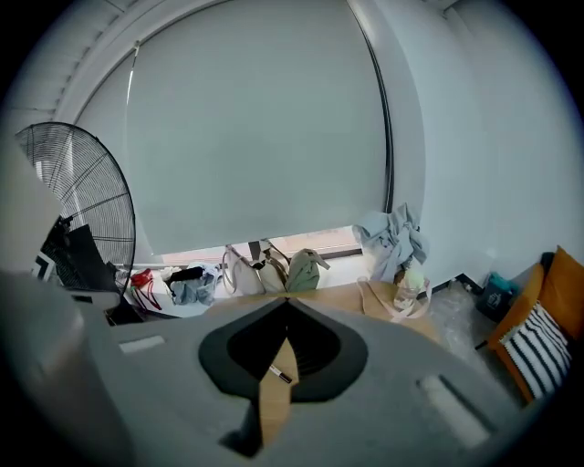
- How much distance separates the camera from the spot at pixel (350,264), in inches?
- approx. 33.8 in
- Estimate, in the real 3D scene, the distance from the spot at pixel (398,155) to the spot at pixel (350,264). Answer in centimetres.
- approx. 73.6 cm
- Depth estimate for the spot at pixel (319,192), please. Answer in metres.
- approx. 0.751 m
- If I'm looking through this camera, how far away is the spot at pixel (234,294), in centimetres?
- approx. 67.9 cm
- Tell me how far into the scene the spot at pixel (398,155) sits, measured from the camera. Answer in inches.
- approx. 24.5 in
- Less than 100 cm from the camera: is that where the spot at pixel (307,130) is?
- yep
